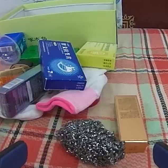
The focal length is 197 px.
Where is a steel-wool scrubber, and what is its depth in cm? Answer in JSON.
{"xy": [91, 144], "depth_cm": 19.5}
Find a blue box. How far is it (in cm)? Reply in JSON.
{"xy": [61, 65], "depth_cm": 27.5}
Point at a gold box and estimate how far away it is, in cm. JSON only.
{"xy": [130, 122], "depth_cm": 23.1}
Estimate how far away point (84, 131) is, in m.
0.205
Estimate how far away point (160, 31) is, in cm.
49.4
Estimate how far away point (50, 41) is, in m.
0.320
